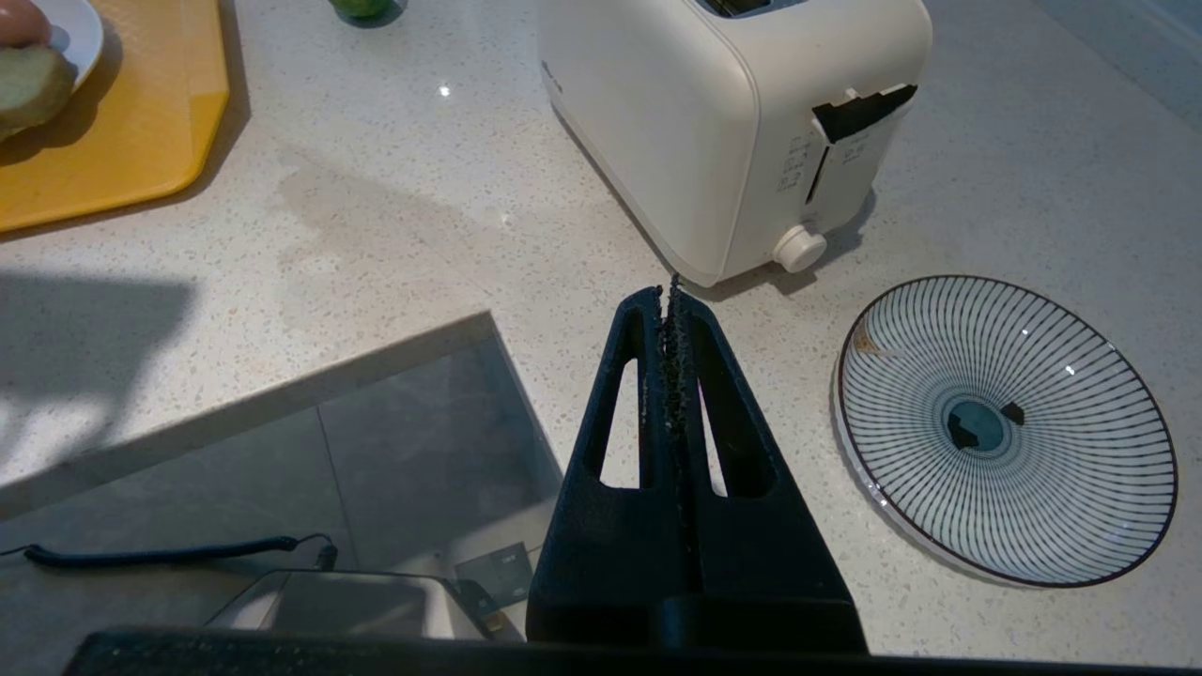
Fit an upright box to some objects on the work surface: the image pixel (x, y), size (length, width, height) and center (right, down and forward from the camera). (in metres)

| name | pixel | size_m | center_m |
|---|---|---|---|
| striped round plate | [999, 431] | [0.185, 0.175, 0.028] | [0.234, 0.050, 0.357] |

